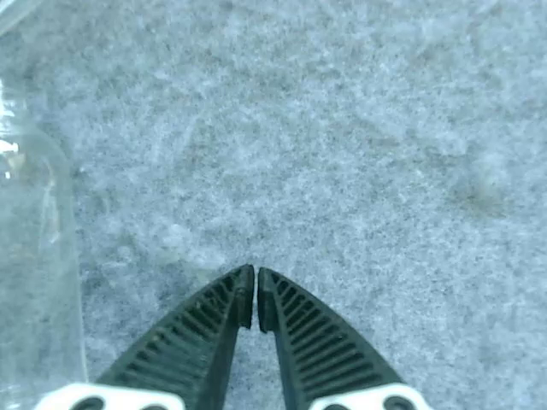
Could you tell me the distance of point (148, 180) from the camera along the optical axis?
0.15 m

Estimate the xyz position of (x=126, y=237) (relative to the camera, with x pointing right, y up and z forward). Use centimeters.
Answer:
(-5.8, -1.2, 14.4)

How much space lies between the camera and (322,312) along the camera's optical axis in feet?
0.34

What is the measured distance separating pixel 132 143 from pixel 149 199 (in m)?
0.02

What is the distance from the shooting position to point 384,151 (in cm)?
14.3

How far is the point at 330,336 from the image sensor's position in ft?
0.31

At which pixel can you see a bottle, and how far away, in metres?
(35, 256), 0.146 metres

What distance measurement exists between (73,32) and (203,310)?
13.0cm

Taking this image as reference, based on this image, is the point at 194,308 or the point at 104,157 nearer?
the point at 194,308

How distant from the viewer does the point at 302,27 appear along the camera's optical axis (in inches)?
5.98

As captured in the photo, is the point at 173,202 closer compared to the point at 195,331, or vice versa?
the point at 195,331

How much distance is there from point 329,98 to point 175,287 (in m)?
0.09

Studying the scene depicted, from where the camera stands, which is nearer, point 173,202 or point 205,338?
point 205,338

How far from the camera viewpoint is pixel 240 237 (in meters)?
0.14

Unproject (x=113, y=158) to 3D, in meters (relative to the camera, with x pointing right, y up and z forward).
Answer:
(-0.066, 0.018, 0.149)

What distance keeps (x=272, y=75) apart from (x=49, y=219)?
10.1cm

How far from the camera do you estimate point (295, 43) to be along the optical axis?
0.496ft

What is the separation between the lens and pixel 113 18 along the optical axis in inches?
6.24
